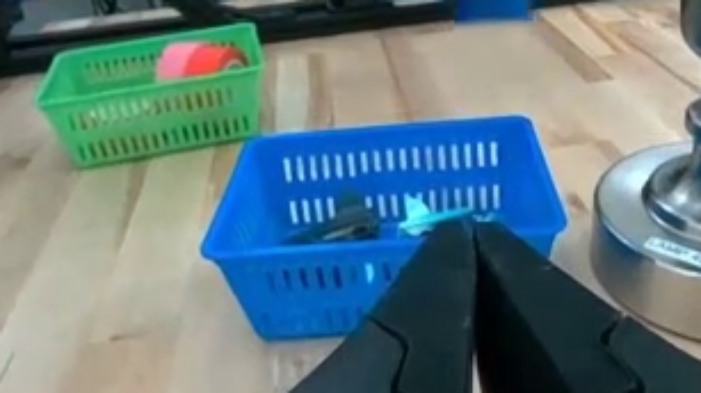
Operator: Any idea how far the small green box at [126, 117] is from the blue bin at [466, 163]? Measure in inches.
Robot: 9.9 in
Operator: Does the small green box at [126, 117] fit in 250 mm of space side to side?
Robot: yes
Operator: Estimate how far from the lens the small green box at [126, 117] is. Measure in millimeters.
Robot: 509 mm
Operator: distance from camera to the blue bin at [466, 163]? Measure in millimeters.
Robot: 407 mm
